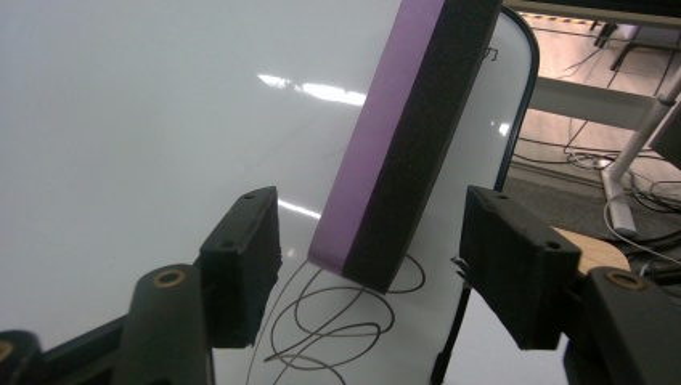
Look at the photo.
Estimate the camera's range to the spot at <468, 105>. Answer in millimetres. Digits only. 145
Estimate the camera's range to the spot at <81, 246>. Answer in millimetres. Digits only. 200
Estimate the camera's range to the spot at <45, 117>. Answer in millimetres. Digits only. 209
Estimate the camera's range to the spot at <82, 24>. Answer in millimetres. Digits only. 204
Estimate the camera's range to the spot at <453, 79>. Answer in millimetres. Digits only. 121
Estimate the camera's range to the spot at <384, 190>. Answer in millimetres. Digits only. 128
